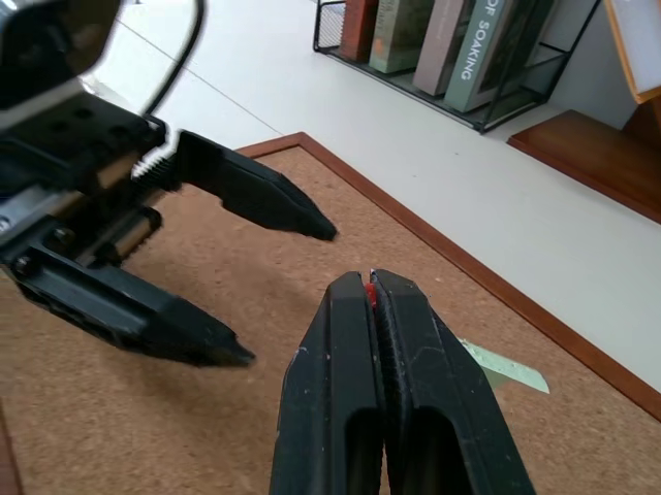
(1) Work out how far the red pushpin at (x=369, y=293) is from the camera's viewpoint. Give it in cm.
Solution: 8.6 centimetres.
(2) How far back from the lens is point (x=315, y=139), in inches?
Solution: 16.2 inches.
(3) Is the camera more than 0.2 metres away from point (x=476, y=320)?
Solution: Yep.
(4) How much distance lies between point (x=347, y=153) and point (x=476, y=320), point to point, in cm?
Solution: 21.6 centimetres.
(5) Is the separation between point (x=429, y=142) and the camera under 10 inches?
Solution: Nope.
